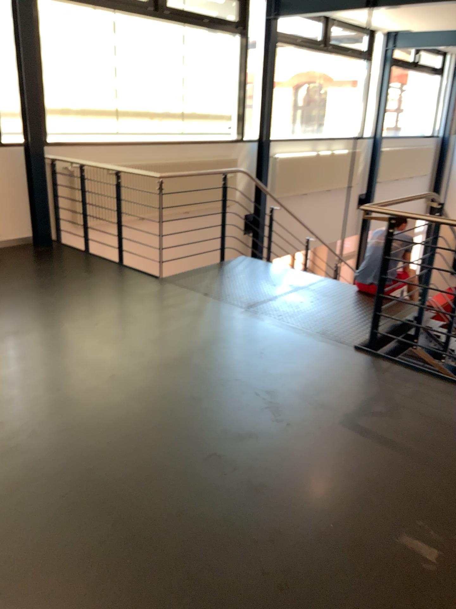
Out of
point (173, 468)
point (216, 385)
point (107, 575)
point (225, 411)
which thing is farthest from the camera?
point (216, 385)

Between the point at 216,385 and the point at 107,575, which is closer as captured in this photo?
the point at 107,575

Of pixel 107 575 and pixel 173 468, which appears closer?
pixel 107 575

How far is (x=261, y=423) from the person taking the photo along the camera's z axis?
8.82 feet

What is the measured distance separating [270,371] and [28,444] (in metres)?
1.49

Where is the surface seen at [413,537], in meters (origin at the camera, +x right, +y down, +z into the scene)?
(0.72, 0.93, 1.99)

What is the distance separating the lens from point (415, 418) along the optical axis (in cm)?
278

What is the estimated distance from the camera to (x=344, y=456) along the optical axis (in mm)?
2445

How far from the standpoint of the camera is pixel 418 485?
7.45ft

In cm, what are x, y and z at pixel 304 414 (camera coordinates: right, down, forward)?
(42, 63, 279)

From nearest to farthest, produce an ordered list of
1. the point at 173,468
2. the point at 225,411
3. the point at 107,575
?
the point at 107,575
the point at 173,468
the point at 225,411

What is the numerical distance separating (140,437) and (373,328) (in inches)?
76.3

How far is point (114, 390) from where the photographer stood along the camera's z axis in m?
2.95

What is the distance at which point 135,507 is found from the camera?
2084 mm

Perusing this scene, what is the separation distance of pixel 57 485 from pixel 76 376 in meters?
0.97

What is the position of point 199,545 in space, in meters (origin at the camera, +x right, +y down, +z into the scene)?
(-0.10, 0.93, 1.92)

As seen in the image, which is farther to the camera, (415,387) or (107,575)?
(415,387)

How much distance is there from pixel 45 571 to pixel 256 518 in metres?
0.80

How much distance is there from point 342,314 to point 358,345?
1.96 ft

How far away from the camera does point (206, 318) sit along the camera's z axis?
402cm

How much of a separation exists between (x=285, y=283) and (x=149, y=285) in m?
1.28

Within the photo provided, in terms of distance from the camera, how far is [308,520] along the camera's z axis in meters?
2.05

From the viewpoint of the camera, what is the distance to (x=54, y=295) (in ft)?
14.3
